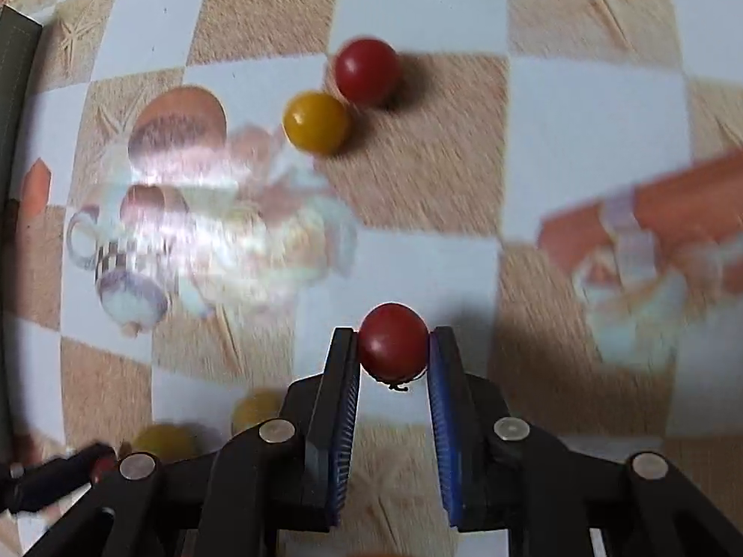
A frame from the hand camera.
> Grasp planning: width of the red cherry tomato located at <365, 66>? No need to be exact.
Approx. 2 centimetres.
